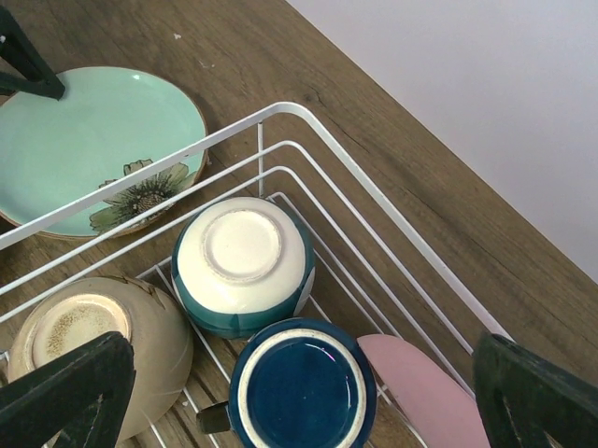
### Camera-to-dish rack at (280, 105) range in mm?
270 mm

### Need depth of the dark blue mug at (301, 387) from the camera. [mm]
200 mm

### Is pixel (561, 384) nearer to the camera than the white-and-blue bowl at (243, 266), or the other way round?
pixel (561, 384)

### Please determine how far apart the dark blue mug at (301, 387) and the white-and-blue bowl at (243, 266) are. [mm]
89 mm

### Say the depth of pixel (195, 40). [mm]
444 mm

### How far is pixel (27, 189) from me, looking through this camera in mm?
331 mm

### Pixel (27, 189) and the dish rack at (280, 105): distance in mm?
249 mm

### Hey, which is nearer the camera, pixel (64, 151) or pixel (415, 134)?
pixel (64, 151)

